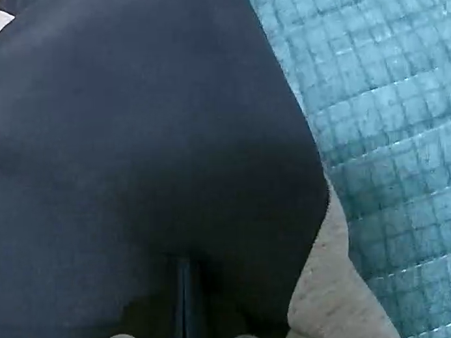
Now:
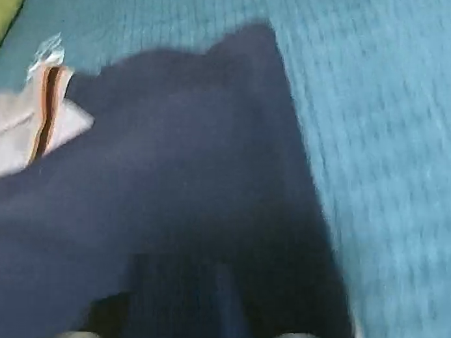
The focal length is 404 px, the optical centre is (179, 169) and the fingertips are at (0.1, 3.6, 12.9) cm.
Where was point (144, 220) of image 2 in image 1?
[76, 103]
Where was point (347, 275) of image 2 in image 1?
[318, 133]
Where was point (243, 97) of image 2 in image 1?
out of view
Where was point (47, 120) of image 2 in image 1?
out of view
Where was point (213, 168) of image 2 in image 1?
[139, 25]
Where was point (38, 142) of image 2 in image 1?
out of view
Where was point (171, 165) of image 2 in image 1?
[93, 30]
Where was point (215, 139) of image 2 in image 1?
out of view
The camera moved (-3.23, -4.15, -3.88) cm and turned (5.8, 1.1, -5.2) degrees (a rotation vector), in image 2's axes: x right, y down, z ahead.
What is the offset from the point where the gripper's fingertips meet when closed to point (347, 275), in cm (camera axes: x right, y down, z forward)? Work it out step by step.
In image 1: (318, 133)
Lens distortion: too large to triangulate
Depth ≈ 15.7 cm
Right of the camera ≈ 7.1 cm
Down from the camera ≈ 4.5 cm
From the fingertips = (right, down, depth) - fingertips = (7.1, 4.5, 15.7) - (0.1, 3.6, 12.9) = (7.0, 0.9, 2.8) cm
Between the fingers? no
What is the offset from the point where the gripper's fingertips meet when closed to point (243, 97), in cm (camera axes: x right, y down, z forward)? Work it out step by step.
In image 1: out of view, so can't triangulate
Depth ≈ 20.9 cm
Right of the camera = (x - centre x) * depth / focal length = (243 - 179) * 20.9 / 404 = 3.3 cm
Down from the camera = (y - centre y) * depth / focal length = (97 - 169) * 20.9 / 404 = -3.7 cm
From the fingertips = (right, down, depth) - fingertips = (3.3, -3.7, 20.9) - (0.1, 3.6, 12.9) = (3.2, -7.3, 8.0) cm
Between the fingers? no
